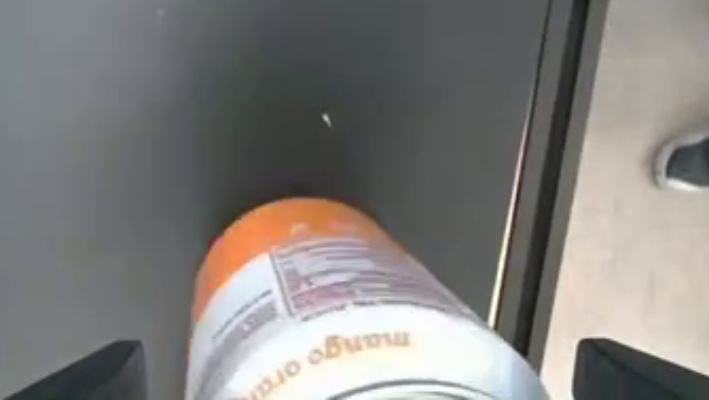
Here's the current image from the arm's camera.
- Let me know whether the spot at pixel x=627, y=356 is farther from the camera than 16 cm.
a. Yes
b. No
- b
